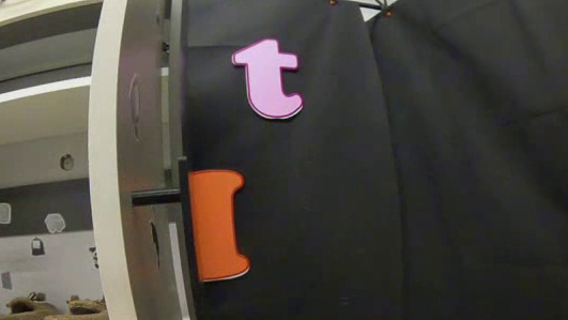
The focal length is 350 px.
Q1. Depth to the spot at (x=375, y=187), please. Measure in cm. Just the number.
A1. 104.2

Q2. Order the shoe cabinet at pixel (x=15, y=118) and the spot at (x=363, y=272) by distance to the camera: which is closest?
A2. shoe cabinet at pixel (x=15, y=118)

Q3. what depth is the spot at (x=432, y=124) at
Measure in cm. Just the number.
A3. 101.7

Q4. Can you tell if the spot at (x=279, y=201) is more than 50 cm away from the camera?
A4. Yes.

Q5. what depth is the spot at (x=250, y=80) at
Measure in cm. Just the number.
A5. 104.1

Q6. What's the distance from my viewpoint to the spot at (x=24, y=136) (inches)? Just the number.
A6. 24.4

